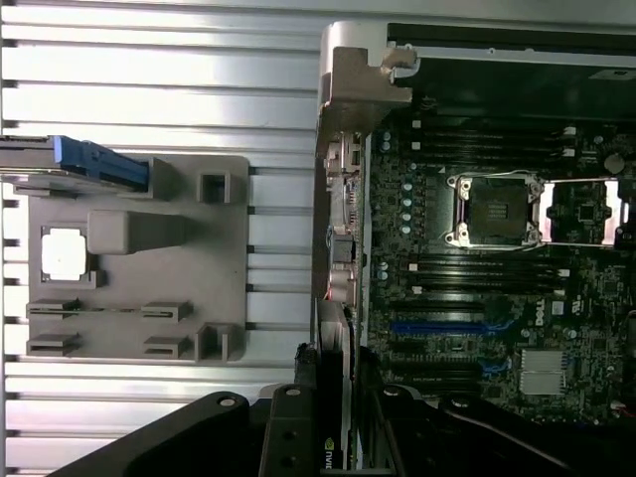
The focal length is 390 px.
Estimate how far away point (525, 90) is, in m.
0.295
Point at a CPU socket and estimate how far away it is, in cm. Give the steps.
Position in the image: (495, 216)
Edge pixels: (454, 209), (538, 212)
Apparent span = √((538 - 454)² + (212 - 209)²) = 84 px
True span ≈ 8.1 cm
Depth = focal length · true span / apparent span = 390 · 8.1 / 84 = 37.6 cm
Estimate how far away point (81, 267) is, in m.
0.373
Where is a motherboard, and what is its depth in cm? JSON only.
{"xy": [502, 280], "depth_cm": 38.2}
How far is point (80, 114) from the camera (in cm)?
39.1
